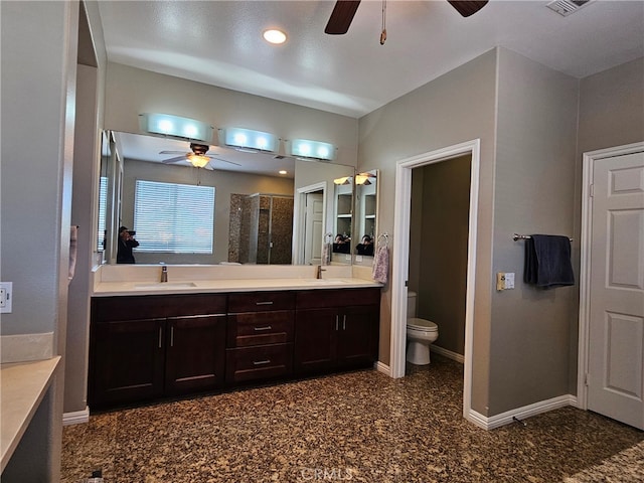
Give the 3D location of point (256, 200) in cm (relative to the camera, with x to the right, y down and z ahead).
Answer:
(-65, -40, 357)

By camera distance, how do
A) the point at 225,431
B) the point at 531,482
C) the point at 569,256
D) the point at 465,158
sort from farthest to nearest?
the point at 465,158
the point at 569,256
the point at 225,431
the point at 531,482

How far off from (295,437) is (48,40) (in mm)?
2365

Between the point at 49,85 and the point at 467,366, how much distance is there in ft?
9.46

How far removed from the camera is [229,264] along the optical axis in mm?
3467

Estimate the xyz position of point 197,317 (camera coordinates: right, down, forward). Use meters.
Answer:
(-0.96, 0.59, 2.81)

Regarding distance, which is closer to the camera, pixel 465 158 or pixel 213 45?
pixel 213 45

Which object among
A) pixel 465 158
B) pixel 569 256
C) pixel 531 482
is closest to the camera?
pixel 531 482

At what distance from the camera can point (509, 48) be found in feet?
8.39

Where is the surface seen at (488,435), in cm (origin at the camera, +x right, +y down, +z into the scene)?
(112, 130, 243)

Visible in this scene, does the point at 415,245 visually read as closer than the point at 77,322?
No

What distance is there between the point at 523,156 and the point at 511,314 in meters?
1.15

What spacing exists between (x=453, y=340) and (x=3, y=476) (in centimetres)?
386

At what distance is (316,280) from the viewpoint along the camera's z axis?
12.3 ft

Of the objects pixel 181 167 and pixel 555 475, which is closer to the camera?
pixel 555 475

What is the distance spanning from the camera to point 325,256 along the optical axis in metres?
3.96

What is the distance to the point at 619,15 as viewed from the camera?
7.02 ft

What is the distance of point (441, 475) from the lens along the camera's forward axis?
1.98 metres

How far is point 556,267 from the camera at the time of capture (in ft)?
8.81

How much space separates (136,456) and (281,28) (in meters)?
2.78

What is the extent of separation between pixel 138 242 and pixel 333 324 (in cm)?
188

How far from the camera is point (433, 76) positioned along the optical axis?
3043 mm

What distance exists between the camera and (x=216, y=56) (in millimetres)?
2814
